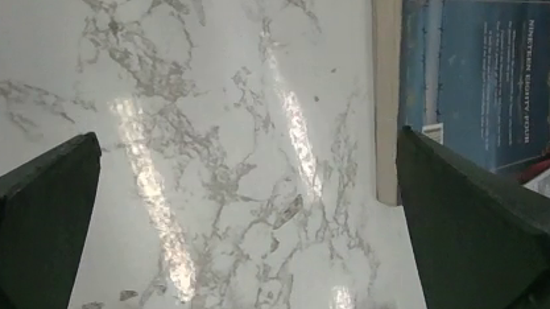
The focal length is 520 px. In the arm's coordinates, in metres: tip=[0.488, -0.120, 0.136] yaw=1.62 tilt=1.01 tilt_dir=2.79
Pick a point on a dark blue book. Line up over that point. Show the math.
Dark blue book: at (464, 58)
Spot straight below the gripper: (114, 123)
Error right in the image ≈ 0.252 m
Error up in the image ≈ 0.038 m
Image right, in the arm's axes = (cos(yaw), sin(yaw)) = (cos(1.62), sin(1.62)) = (-0.049, 0.999)
Image up, in the arm's axes = (-sin(yaw), cos(yaw)) = (-0.999, -0.049)
Move = error right × image right + error up × image up = 0.252 × (-0.049, 0.999) + 0.038 × (-0.999, -0.049) = (-0.050, 0.250) m
Target = tip + move = (0.488, -0.120) + (-0.050, 0.250) = (0.438, 0.130) m
Distance to move = √((-0.050)² + 0.250²) = 0.255 m
Lined up before moving (within 0.02 m)? 0.255 ≥ 0.02, so no
